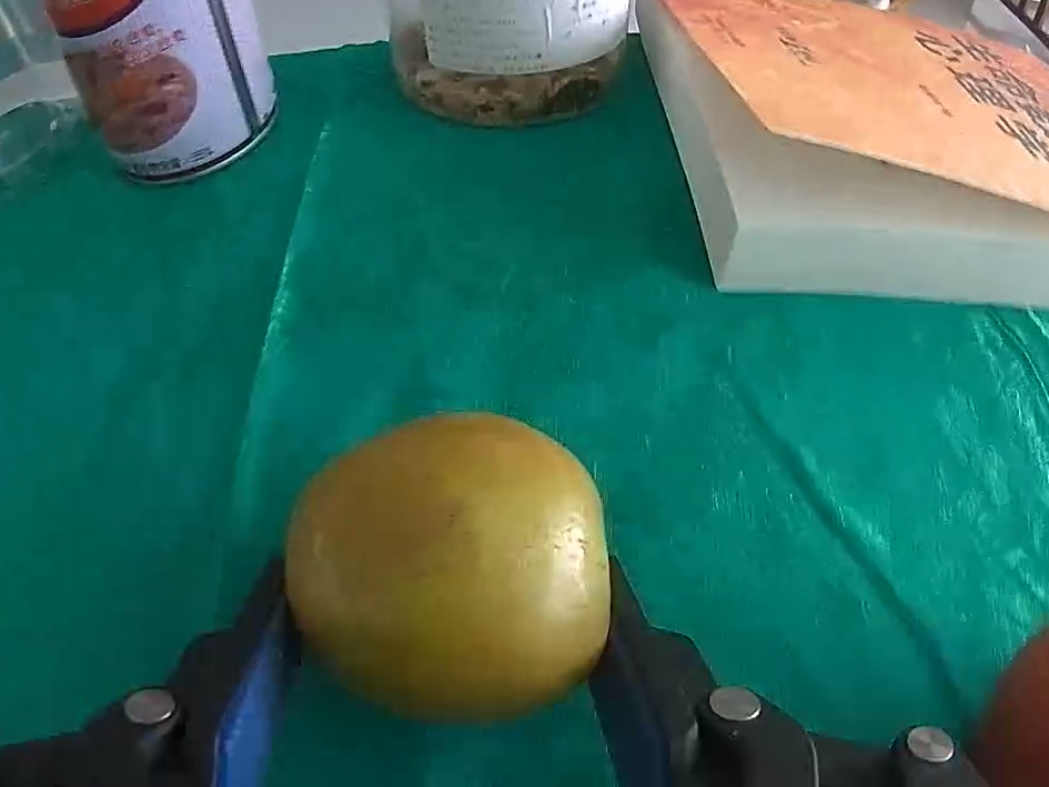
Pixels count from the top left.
Prompt: How wide must the gripper open to fit around the yellow fruit located at (449, 579)? Round it. Tell me briefly.
Response: The width across the yellow fruit located at (449, 579) works out to 5 centimetres.

Prompt: Quick one: depth of the yellow fruit located at (449, 579)? Round it. Tell me briefly.
Response: The camera is separated from the yellow fruit located at (449, 579) by 9 centimetres.

